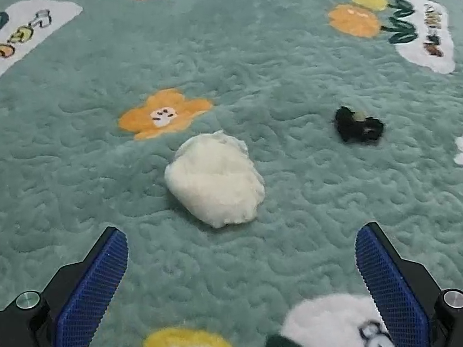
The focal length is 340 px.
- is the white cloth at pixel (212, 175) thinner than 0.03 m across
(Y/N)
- N
